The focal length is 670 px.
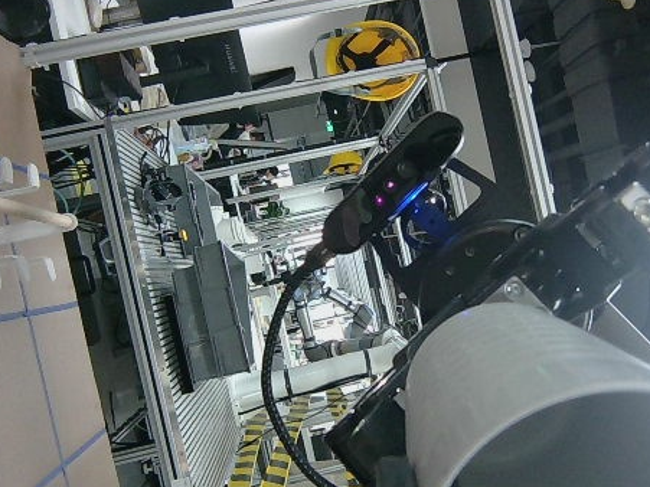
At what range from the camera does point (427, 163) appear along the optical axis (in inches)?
12.21

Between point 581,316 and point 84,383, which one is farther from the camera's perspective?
point 84,383

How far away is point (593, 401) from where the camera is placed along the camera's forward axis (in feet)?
0.637

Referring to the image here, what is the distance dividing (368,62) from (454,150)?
1.748 m

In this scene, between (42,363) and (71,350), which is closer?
(42,363)

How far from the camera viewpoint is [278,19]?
1.294 m

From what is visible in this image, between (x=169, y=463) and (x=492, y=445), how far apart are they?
1.745m

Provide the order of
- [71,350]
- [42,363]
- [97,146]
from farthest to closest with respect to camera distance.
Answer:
[97,146]
[71,350]
[42,363]

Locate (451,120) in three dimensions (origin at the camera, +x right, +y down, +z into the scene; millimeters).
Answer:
(59, -57, 308)

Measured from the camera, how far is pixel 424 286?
29.7 centimetres

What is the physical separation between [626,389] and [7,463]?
91.3 cm

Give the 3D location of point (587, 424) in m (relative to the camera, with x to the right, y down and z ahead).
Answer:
(0.079, 0.055, 0.196)

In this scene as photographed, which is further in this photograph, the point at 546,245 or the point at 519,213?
the point at 519,213

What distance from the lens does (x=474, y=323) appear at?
0.614 feet

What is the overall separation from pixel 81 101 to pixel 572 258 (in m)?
1.866

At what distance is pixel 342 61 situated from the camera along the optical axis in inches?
77.14

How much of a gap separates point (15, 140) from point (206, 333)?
982 mm

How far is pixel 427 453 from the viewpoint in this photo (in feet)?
0.466

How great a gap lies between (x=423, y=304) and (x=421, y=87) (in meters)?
1.847

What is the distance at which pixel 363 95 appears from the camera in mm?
1938

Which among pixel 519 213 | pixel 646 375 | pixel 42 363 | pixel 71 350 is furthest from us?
pixel 71 350

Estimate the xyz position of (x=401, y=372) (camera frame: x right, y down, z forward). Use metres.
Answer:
(0.029, 0.049, 0.249)

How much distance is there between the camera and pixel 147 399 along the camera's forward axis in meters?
1.817
